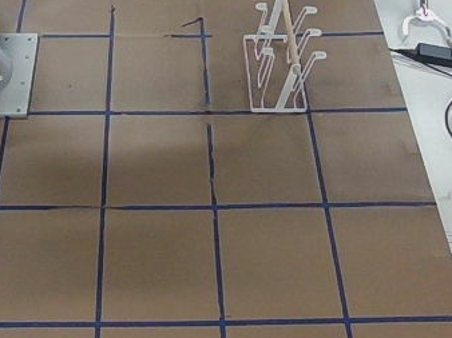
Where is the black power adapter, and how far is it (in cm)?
(447, 55), 133.0 cm
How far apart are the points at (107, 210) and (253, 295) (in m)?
0.345
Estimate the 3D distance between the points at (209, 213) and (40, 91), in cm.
50.9
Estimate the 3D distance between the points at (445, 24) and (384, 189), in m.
0.626
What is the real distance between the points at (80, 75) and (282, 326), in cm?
73.4
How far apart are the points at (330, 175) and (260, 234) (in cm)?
21.5
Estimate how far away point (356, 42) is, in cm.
127.7
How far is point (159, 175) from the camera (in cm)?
110.0
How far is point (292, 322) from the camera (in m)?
0.945
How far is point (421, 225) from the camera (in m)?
1.033
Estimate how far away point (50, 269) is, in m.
1.000
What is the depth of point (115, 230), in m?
1.039
